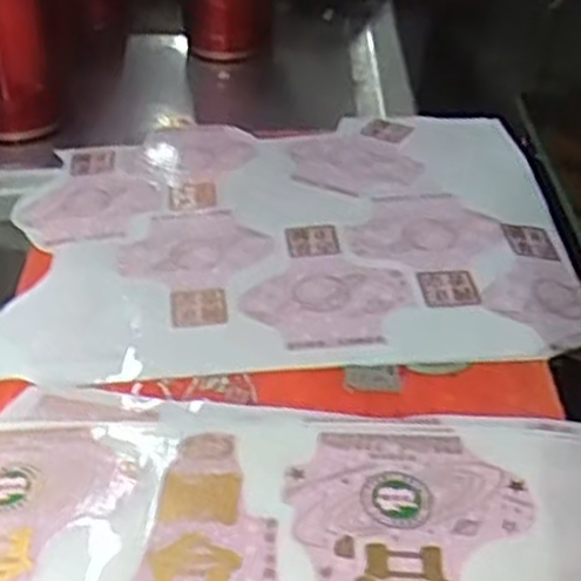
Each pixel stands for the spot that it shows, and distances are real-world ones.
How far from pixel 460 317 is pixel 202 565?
0.638 ft

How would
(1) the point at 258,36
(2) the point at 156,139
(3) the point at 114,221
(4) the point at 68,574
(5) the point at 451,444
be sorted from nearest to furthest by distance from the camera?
(4) the point at 68,574 → (5) the point at 451,444 → (3) the point at 114,221 → (2) the point at 156,139 → (1) the point at 258,36

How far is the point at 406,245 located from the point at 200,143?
0.16 m

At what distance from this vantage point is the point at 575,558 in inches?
14.47

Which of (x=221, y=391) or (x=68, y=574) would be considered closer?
(x=68, y=574)

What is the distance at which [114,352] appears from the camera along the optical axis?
1.502 ft

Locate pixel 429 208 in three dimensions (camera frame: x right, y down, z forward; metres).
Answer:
(0.079, -0.047, 0.546)

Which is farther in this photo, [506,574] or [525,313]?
[525,313]

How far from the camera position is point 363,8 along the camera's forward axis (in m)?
0.71

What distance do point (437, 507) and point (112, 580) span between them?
5.21 inches

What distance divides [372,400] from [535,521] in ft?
0.30

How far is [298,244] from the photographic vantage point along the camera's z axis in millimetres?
522

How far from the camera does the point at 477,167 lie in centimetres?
58.3

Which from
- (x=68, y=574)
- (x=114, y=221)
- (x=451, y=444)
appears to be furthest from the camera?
(x=114, y=221)

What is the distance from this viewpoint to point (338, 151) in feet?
1.92

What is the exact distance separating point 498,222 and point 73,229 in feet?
0.79

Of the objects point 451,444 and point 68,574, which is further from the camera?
point 451,444

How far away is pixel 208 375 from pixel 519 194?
24.0 cm

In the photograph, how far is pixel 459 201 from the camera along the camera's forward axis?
1.814 ft

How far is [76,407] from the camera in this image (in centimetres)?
42.7

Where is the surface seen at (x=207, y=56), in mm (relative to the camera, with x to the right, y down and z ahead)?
(-62, -172, 682)

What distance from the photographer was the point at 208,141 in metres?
0.60

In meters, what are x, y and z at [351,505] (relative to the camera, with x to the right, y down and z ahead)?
(0.024, 0.087, 0.379)
